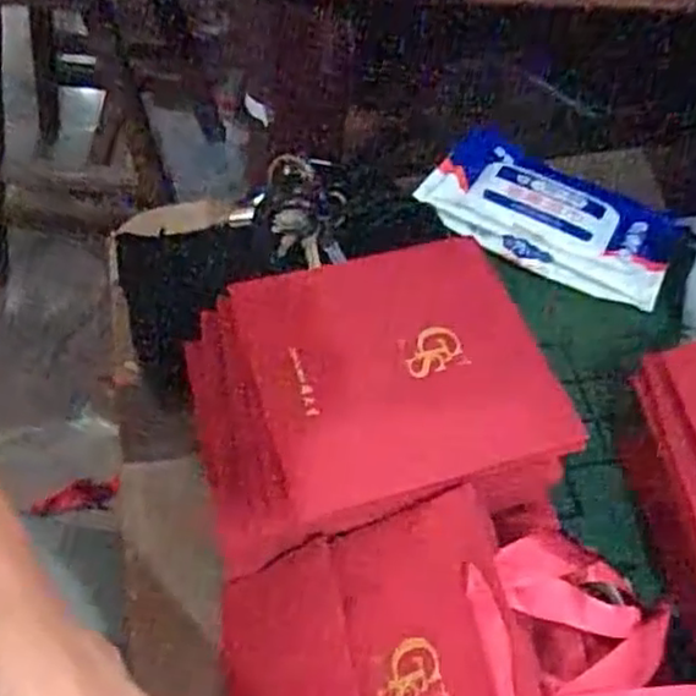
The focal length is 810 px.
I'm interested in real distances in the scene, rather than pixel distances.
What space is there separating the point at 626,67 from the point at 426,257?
23.5 cm

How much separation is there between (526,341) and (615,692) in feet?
0.544

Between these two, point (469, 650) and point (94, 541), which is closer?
point (469, 650)

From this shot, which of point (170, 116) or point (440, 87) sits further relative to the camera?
point (170, 116)

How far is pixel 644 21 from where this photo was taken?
0.515 m

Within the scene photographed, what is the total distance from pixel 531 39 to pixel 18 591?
448mm

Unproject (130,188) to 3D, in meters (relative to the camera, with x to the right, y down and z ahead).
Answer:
(-0.267, -0.195, 0.997)

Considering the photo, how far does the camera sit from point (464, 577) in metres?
0.335

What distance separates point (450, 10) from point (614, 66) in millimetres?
126

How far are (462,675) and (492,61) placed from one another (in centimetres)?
40.1

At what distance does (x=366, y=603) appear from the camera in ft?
1.144

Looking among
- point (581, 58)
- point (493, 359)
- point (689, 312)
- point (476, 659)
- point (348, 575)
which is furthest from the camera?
point (581, 58)

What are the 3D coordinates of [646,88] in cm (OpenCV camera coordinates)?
(20.8, -18.0, 56.9)

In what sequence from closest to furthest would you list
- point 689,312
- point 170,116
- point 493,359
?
point 493,359
point 689,312
point 170,116

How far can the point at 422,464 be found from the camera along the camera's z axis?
15.12 inches

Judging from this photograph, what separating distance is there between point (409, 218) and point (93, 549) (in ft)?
0.927

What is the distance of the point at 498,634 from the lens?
0.323 meters

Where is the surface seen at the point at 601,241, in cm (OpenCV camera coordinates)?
(16.6, -7.0, 53.3)

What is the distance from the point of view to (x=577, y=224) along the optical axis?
0.535 m

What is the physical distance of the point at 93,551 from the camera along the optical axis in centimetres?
41.9

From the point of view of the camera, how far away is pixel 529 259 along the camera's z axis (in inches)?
20.42

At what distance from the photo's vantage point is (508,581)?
13.18 inches

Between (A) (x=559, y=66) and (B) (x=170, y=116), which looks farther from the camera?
(B) (x=170, y=116)
